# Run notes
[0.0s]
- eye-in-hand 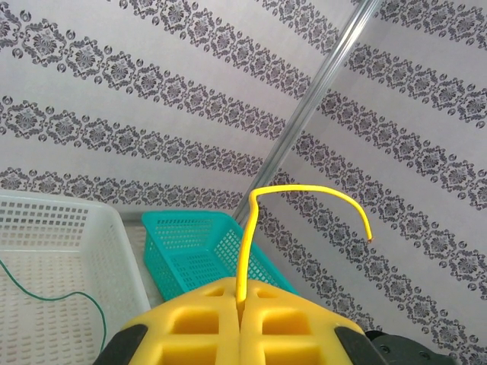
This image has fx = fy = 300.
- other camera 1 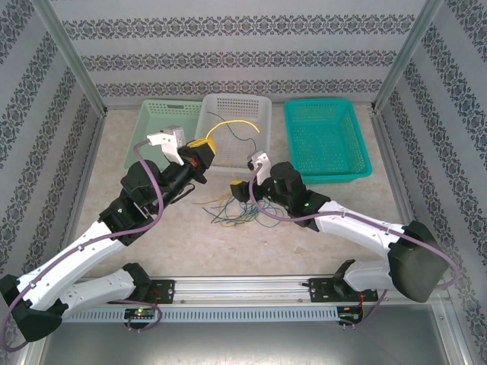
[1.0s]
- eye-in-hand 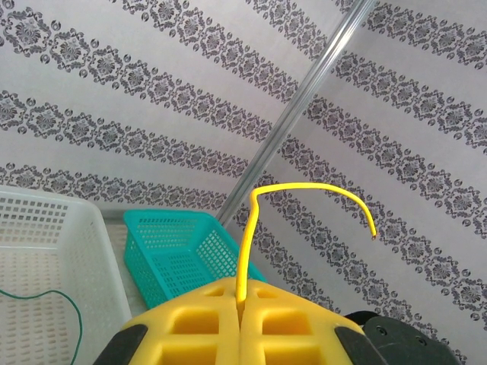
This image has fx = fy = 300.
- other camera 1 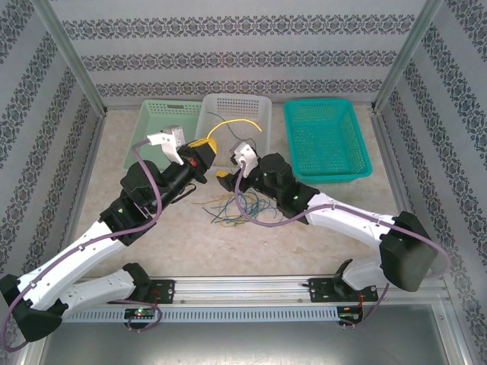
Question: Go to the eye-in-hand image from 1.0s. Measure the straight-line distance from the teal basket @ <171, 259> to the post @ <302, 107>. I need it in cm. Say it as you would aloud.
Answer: fifty-five centimetres

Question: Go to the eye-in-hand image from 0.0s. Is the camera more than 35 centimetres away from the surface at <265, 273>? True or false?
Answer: true

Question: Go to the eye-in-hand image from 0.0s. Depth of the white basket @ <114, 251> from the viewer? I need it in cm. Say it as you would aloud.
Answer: fifty-two centimetres

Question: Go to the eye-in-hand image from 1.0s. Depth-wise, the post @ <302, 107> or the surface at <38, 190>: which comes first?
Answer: the surface at <38, 190>

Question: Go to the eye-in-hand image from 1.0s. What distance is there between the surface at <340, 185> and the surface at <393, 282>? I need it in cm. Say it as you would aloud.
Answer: twenty-six centimetres

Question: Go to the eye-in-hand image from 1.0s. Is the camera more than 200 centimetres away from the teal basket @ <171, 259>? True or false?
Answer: false

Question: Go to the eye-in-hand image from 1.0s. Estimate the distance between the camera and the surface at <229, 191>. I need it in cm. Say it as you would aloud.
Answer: ninety-seven centimetres

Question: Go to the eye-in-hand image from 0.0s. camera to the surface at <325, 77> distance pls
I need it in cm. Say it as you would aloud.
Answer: eighty-two centimetres

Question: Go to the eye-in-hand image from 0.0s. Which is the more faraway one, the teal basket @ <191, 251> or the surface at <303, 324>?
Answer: the teal basket @ <191, 251>

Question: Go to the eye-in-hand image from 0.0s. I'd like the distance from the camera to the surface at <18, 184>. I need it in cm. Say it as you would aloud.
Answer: fifty-six centimetres

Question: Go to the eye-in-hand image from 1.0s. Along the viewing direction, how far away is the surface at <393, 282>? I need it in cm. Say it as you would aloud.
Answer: sixty-seven centimetres

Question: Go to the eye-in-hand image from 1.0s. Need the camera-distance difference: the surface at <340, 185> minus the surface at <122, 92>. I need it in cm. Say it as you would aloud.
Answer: nineteen centimetres

